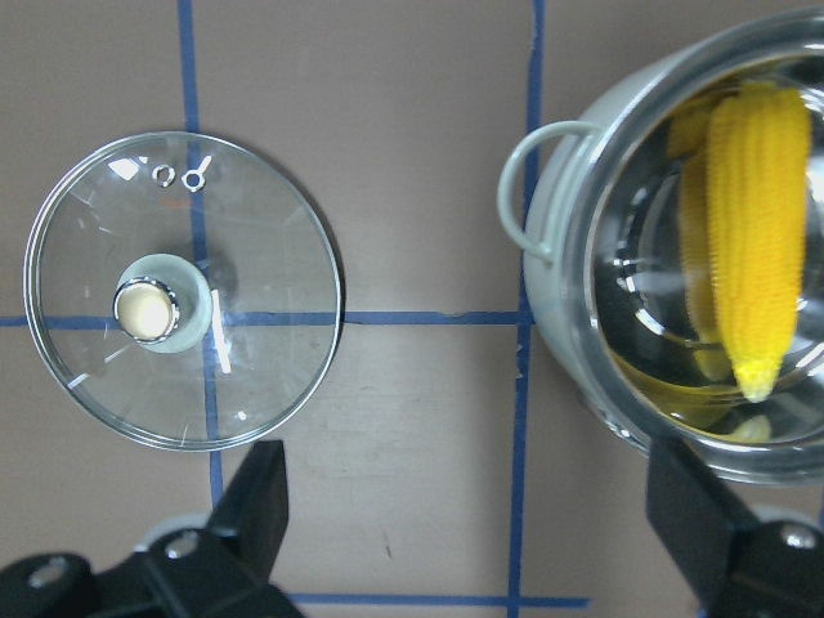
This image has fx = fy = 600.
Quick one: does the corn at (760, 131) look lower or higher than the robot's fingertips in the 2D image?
The corn at (760, 131) is higher in the 2D image.
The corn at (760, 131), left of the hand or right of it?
Right, as far as I can tell.
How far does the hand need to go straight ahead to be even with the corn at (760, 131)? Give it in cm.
19.4 cm in the pointing direction.
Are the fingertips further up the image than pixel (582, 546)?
Yes.
